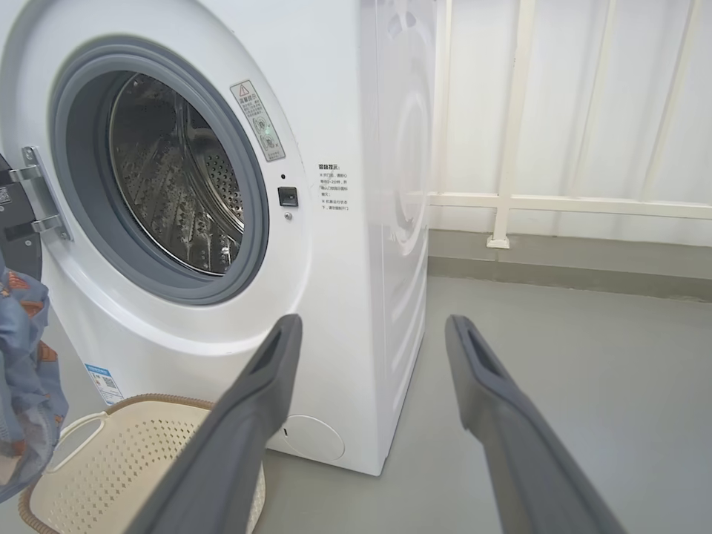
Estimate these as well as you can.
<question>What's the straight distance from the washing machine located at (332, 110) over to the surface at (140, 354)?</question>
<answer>49.7 centimeters or so.</answer>
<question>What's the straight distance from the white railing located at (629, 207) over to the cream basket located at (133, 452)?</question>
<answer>123.3 centimeters or so.</answer>
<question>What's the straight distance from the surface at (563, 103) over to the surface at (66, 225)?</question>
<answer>109.6 centimeters or so.</answer>
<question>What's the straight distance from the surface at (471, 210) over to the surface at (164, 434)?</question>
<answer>97.2 centimeters or so.</answer>
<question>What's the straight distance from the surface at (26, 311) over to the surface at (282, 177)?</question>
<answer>24.5 centimeters or so.</answer>
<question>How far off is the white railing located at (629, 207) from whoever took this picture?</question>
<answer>Estimated at 95.1 centimeters.</answer>
